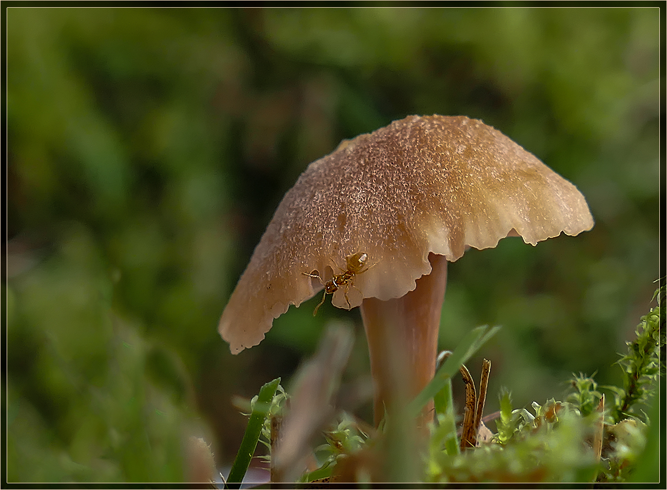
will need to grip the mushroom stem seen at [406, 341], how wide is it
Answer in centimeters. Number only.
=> 0.7
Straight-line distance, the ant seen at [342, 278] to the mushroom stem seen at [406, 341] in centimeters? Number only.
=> 1.2
